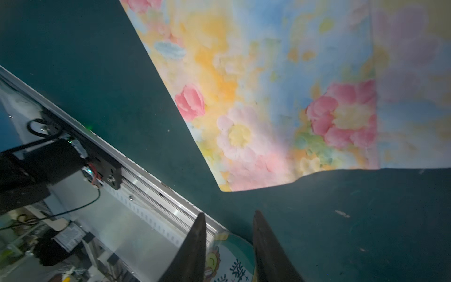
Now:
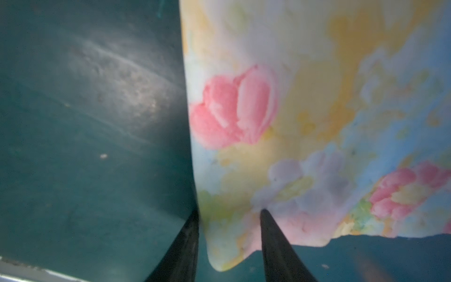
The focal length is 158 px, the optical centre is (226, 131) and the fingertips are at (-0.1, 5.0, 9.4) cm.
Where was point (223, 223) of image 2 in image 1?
[209, 158]
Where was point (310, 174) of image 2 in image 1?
[240, 123]
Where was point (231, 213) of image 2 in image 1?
[211, 153]
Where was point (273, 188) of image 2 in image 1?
[223, 134]
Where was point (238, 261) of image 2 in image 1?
[228, 189]
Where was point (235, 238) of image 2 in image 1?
[220, 171]
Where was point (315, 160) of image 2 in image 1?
[234, 113]
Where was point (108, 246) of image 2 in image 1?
[184, 176]
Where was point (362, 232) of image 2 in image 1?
[335, 166]
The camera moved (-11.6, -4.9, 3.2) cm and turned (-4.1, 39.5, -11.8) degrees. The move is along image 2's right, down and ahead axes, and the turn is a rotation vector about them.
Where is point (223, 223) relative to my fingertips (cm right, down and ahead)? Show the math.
In image 1: (209, 158)
Lens distortion: small
Without the rotation = (209, 158) rotated by (4.1, -39.5, 11.8) degrees = (59, 135)
Shift in x = 59 − 223 = -164 px
Pixels from centre = 59 − 226 = -167 px
Depth = (focal length × move right − pixels from centre × move ahead) ÷ shift = (158 × (-11.6) − (-167) × 3.2) ÷ (-164) = (-1832.8 − (-534.4)) ÷ (-164) = -1298.4 ÷ (-164) = 7.9 cm
Right of the camera ≈ -0.2 cm
Down from the camera ≈ 4.3 cm
From the fingertips = (right, down, depth) − fingertips = (-0.2, 4.3, 7.9) − (-0.1, 5.0, 9.4) = (-0.1, -0.7, -1.5) cm
Between the fingers? maybe
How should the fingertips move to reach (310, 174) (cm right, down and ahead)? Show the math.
In image 1: (240, 123)
Lens distortion: small
Without the rotation = (240, 123) rotated by (4.1, -39.5, 11.8) degrees = (122, 99)
Shift in x = 122 − 310 = -188 px
Pixels from centre = 122 − 226 = -104 px
Depth = (focal length × move right − pixels from centre × move ahead) ÷ shift = (158 × (-11.6) − (-104) × 3.2) ÷ (-188) = (-1832.8 − (-332.8)) ÷ (-188) = -1500 ÷ (-188) = 8.0 cm
Right of the camera = (x − centre x) × depth ÷ focal length = (310 − 226) × 8.0 ÷ 158 = 4.3 cm
Down from the camera = (y − centre y) × depth ÷ focal length = (174 − 131) × 8.0 ÷ 158 = 2.2 cm
From the fingertips = (right, down, depth) − fingertips = (4.3, 2.2, 8.0) − (-0.1, 5.0, 9.4) = (4.4, -2.8, -1.4) cm
Between the fingers? no
